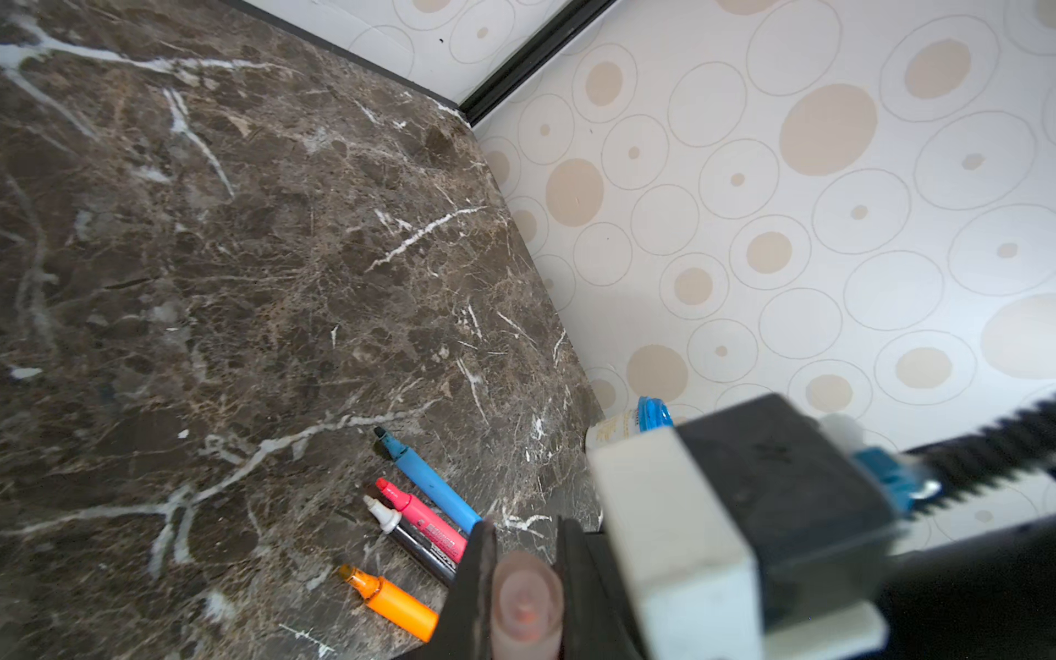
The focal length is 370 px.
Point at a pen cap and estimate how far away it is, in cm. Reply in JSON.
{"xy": [525, 599], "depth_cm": 6.7}
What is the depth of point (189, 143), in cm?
23.3
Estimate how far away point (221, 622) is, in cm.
16.9
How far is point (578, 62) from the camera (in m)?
0.594
